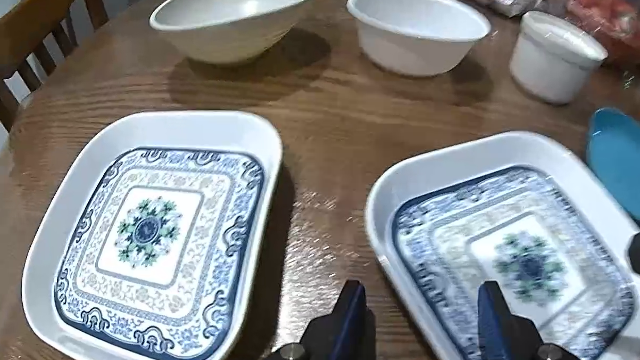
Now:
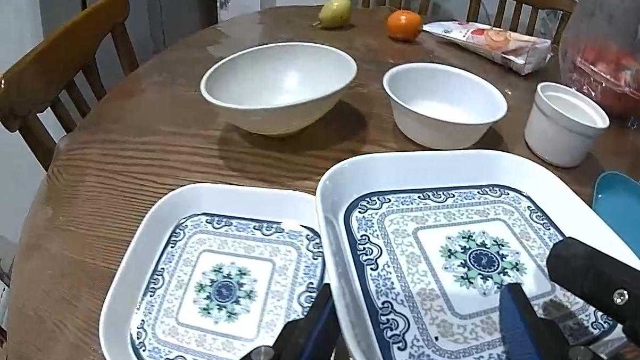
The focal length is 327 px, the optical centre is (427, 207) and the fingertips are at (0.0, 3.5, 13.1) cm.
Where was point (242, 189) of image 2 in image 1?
[181, 115]
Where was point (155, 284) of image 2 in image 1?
[82, 228]
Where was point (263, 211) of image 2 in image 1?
[201, 139]
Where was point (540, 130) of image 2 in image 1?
[527, 60]
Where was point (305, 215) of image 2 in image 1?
[245, 141]
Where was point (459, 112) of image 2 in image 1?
[432, 29]
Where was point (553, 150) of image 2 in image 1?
[542, 84]
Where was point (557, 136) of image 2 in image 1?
[547, 67]
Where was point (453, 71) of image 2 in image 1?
out of view
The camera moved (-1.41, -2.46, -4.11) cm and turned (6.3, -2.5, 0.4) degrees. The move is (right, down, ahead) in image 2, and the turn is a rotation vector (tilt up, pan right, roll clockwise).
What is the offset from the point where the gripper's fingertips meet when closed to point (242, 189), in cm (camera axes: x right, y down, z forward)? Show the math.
In image 1: (181, 115)
Lens distortion: too large to triangulate
Estimated depth ~ 20.3 cm
Right of the camera ~ -13.0 cm
Down from the camera ~ -1.3 cm
From the fingertips = (right, down, depth) - fingertips = (-13.0, -1.3, 20.3) - (0.0, 3.5, 13.1) = (-13.0, -4.8, 7.2) cm
Between the fingers? no
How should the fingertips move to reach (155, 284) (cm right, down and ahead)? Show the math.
In image 1: (82, 228)
Lens distortion: too large to triangulate
Estimated depth ~ 15.0 cm
Right of the camera ~ -17.4 cm
Down from the camera ~ 4.9 cm
From the fingertips = (right, down, depth) - fingertips = (-17.4, 4.9, 15.0) - (0.0, 3.5, 13.1) = (-17.4, 1.4, 1.9) cm
Between the fingers? no
